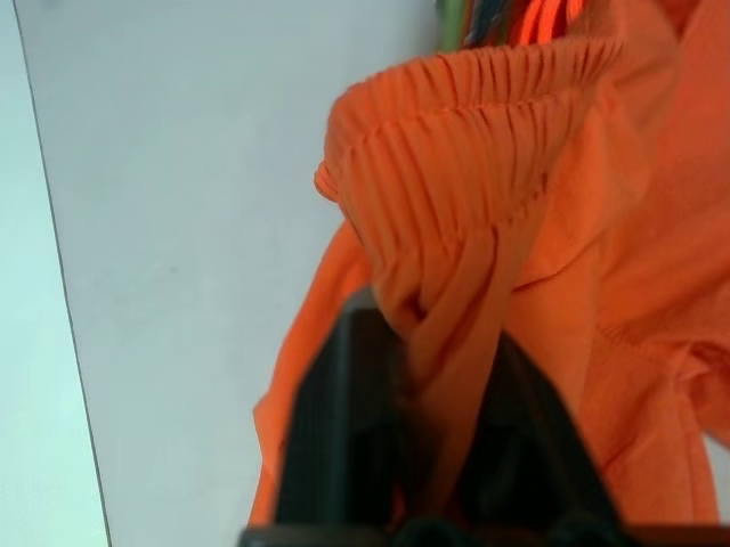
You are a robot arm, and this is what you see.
what is distance of the point at (x=191, y=410) to the camera
[cm]
22.8cm.
Identify the one closer to the camera: the point at (x=130, y=189) or the point at (x=631, y=400).
The point at (x=631, y=400).
Is the separation between the point at (x=396, y=272) and the camera under 10cm? Answer yes or no.
Yes.
